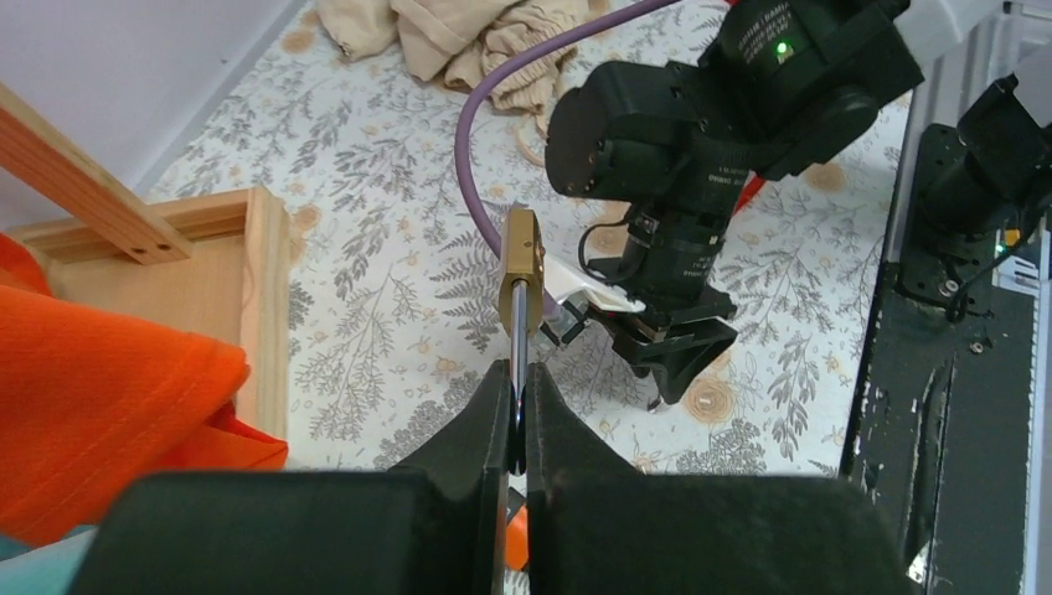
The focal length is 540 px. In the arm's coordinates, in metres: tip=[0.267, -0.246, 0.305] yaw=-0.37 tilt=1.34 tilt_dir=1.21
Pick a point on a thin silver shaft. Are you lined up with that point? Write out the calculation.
Thin silver shaft: pixel (520, 303)
Where the gripper would land, going straight down: (520, 370)
Gap right in the picture ≈ 0.001 m
Gap up in the picture ≈ 0.014 m
Picture right, in the arm's axes = (cos(yaw), sin(yaw)) = (cos(-0.37), sin(-0.37)) = (0.932, -0.362)
Picture up, in the arm's axes = (-sin(yaw), cos(yaw)) = (0.362, 0.932)
Move = gap right × picture right + gap up × picture up = 0.001 × (0.932, -0.362) + 0.014 × (0.362, 0.932) = (0.006, 0.013) m
Target = tip + move = (0.267, -0.246) + (0.006, 0.013) = (0.273, -0.233) m
Length of the move = √(0.006² + 0.013²) = 0.014 m
Lined up (within 0.02 m)? 0.014 < 0.02, so yes
